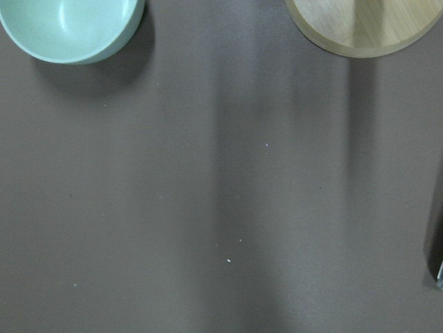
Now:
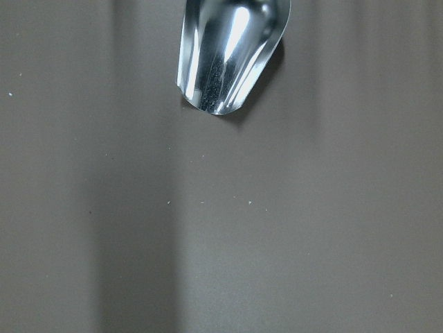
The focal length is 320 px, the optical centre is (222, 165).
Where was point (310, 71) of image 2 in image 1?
out of view
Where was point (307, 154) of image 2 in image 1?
out of view
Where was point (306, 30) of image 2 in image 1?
out of view
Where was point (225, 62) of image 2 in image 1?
out of view
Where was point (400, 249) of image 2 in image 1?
out of view
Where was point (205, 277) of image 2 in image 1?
out of view
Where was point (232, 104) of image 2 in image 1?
out of view
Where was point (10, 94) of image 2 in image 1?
[230, 261]
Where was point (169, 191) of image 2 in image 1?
out of view
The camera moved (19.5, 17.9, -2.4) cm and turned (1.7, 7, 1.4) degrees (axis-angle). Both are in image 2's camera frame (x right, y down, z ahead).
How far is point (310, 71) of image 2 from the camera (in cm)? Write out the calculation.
Match in image 1: out of view, so can't triangulate
Estimated depth ≈ 33.3 cm
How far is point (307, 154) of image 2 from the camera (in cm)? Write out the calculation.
Match in image 1: out of view, so can't triangulate
Estimated depth ≈ 33.4 cm
